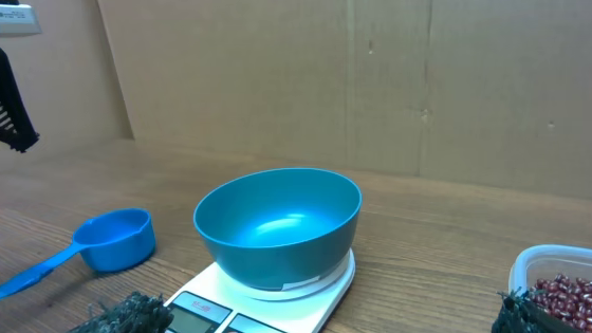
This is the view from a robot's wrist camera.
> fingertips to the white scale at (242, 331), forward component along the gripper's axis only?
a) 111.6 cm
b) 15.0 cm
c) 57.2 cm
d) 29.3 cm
b)
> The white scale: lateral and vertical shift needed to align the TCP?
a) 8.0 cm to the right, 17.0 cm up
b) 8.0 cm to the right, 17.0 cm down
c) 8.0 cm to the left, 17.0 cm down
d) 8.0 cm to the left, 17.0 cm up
c)
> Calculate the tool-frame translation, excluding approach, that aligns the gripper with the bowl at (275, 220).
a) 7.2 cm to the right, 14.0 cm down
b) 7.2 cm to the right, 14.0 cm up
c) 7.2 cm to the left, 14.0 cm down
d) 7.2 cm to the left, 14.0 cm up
c)
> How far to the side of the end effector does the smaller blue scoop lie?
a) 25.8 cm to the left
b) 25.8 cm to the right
a)
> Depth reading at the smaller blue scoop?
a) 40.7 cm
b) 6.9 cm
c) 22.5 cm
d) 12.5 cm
a)
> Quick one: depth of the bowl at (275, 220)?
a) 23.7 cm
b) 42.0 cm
b)
